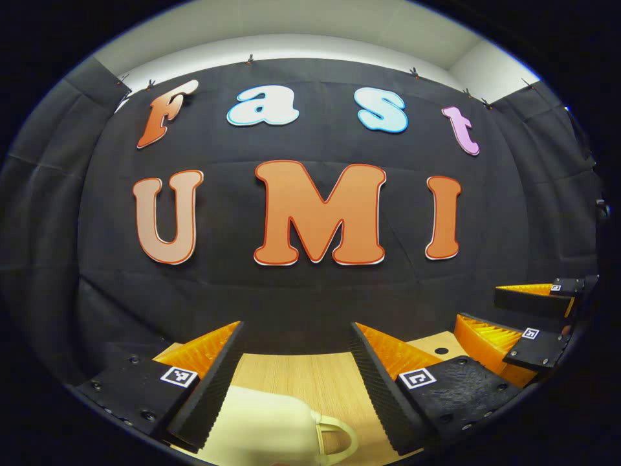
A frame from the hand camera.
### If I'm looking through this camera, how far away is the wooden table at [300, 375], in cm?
49.4 centimeters

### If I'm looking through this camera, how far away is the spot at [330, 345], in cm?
60.1 centimeters

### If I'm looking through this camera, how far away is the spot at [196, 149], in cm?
50.7 centimeters

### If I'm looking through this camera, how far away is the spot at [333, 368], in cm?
53.2 centimeters

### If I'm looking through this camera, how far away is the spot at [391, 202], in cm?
58.3 centimeters

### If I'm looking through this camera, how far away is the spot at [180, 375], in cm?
5.1 centimeters

